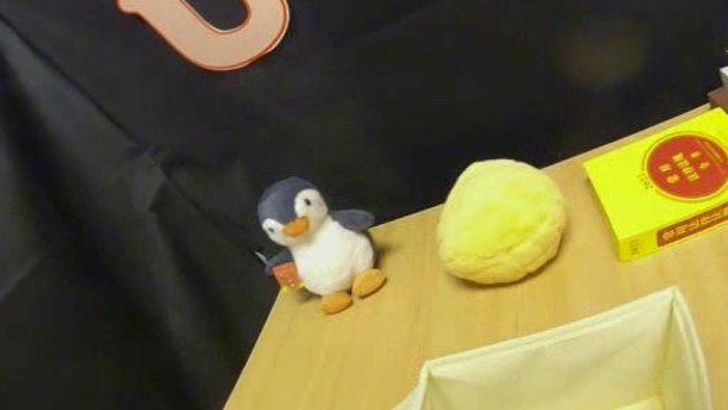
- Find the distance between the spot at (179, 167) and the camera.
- 102.9 centimeters
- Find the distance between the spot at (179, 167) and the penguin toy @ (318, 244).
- 53.4 centimeters
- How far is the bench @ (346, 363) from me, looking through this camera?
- 59.2 centimeters
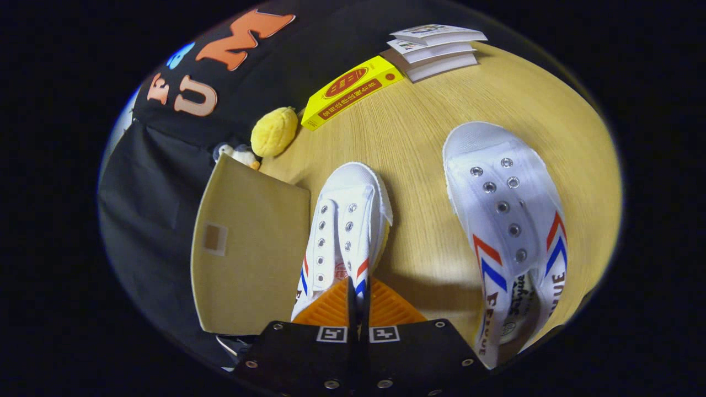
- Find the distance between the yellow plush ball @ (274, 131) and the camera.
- 41.6 centimeters
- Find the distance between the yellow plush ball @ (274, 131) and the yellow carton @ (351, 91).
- 24.2 centimeters
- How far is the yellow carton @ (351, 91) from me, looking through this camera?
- 31.3 centimeters
